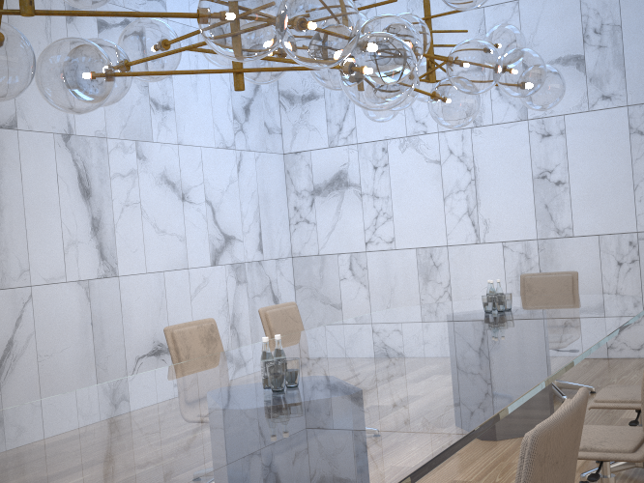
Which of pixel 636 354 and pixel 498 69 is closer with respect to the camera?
pixel 498 69

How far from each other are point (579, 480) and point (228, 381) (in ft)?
6.95

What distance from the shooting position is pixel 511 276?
9.05m

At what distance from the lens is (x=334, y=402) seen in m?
3.12

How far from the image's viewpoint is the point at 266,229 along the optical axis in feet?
32.5

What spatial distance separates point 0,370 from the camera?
21.6ft

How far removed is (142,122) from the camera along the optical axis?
8.19 meters

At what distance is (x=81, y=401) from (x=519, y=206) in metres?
6.27

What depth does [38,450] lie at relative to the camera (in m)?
2.73

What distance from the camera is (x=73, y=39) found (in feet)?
10.3

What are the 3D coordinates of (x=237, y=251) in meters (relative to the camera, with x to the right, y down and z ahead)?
(-0.92, 0.11, 9.38)

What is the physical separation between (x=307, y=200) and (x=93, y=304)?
11.4 feet

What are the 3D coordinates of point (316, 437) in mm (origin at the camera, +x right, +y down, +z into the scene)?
(-16, 591, 2585)

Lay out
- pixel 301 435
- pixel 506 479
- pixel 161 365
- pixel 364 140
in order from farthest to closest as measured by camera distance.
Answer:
pixel 364 140, pixel 161 365, pixel 506 479, pixel 301 435

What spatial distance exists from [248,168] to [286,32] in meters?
6.91

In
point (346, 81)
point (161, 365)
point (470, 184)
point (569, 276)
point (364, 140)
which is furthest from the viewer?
point (364, 140)

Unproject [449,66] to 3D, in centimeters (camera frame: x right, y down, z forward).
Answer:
(64, -89, 434)

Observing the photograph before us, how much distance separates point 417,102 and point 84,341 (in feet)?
14.6

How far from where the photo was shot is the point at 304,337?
209 inches

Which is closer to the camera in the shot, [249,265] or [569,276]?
[569,276]

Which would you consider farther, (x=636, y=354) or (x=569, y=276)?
(x=636, y=354)

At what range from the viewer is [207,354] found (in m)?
5.25

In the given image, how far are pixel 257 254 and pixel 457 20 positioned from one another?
133 inches
